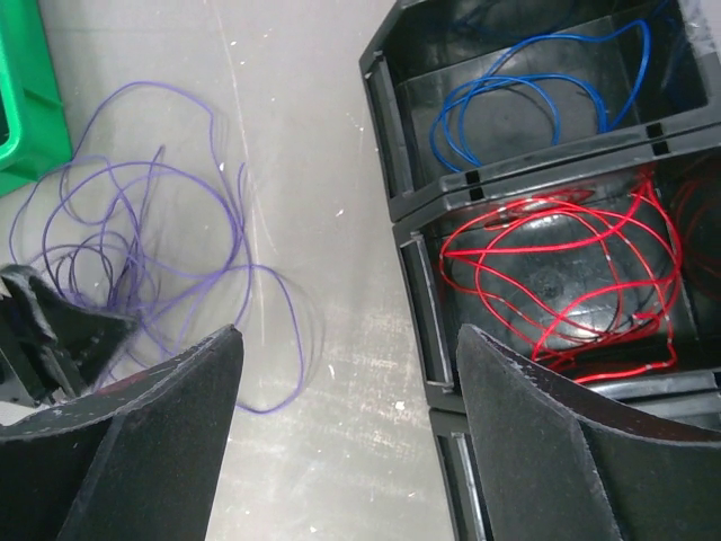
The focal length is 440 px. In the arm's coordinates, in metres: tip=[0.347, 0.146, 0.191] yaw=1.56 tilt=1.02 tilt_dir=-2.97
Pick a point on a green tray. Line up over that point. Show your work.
Green tray: at (34, 129)
Where the gripper would land: (413, 330)
Error right in the picture ≈ -0.318 m
Error up in the picture ≈ 0.168 m
Picture right, in the arm's axes = (cos(yaw), sin(yaw)) = (cos(1.56), sin(1.56)) = (0.011, 1.000)
Picture up, in the arm's axes = (-sin(yaw), cos(yaw)) = (-1.000, 0.011)
Move = error right × picture right + error up × picture up = -0.318 × (0.011, 1.000) + 0.168 × (-1.000, 0.011) = (-0.171, -0.316) m
Goal = tip + move = (0.347, 0.146) + (-0.171, -0.316) = (0.176, -0.170) m
Length of the move = √((-0.171)² + (-0.316)²) = 0.359 m
Lined up already (within 0.02 m)? 0.359 ≥ 0.02, so no
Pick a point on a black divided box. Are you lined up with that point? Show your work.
Black divided box: at (434, 45)
Where the gripper would land: (413, 330)
Error right in the picture ≈ 0.018 m
Error up in the picture ≈ 0.190 m
Picture right, in the arm's axes = (cos(yaw), sin(yaw)) = (cos(1.56), sin(1.56)) = (0.011, 1.000)
Picture up, in the arm's axes = (-sin(yaw), cos(yaw)) = (-1.000, 0.011)
Move = error right × picture right + error up × picture up = 0.018 × (0.011, 1.000) + 0.190 × (-1.000, 0.011) = (-0.190, 0.020) m
Goal = tip + move = (0.347, 0.146) + (-0.190, 0.020) = (0.157, 0.166) m
Length of the move = √((-0.190)² + 0.020²) = 0.191 m
Lined up (within 0.02 m)? 0.191 ≥ 0.02, so no
